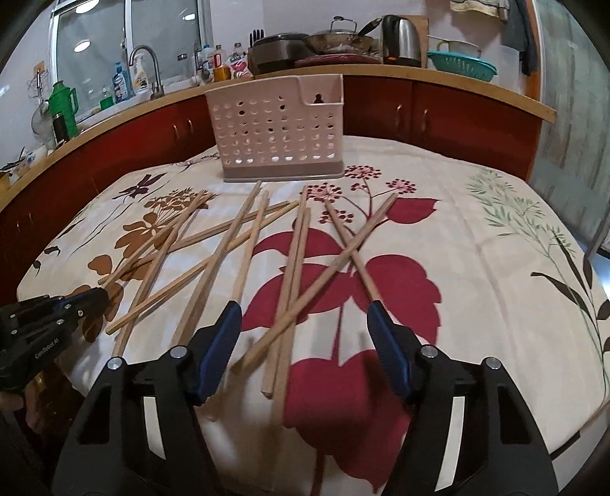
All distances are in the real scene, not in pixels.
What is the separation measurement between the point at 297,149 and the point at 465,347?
0.290m

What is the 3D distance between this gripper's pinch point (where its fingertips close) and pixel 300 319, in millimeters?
32

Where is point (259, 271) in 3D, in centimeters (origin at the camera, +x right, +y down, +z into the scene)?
(-3.9, 2.1, 19.4)

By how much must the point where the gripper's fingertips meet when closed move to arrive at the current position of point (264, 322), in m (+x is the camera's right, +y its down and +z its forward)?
(-0.030, 0.017, 0.028)

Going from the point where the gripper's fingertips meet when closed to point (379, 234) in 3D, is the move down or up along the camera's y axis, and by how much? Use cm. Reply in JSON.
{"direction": "up", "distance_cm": 4.8}

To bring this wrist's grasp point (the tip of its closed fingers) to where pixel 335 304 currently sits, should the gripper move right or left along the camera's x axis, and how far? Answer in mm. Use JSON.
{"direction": "right", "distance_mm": 20}

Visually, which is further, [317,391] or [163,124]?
[163,124]

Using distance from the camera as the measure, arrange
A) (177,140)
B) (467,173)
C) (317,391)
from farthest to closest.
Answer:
(177,140) → (467,173) → (317,391)

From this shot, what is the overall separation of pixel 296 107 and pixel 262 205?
0.431ft

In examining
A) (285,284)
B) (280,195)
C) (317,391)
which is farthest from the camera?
(280,195)

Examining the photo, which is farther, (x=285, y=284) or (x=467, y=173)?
(x=467, y=173)

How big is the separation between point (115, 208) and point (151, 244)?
21.7cm

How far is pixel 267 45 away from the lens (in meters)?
0.828

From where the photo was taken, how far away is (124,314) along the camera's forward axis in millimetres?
162

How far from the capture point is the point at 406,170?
0.336 metres

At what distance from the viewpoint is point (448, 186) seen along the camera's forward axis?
29.4 cm

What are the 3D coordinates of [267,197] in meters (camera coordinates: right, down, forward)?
(-0.045, -0.058, 0.275)

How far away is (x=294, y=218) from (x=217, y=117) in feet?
0.617

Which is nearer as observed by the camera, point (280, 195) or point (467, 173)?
point (280, 195)

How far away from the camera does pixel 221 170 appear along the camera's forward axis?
0.389 metres

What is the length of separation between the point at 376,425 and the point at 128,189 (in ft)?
1.897

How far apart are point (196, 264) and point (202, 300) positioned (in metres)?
0.040

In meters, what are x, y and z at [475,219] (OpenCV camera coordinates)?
(0.206, -0.032, 0.230)

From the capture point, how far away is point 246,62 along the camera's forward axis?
996mm

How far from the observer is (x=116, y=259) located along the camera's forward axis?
0.726 feet

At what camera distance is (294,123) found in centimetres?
27.2

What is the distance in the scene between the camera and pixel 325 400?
113mm
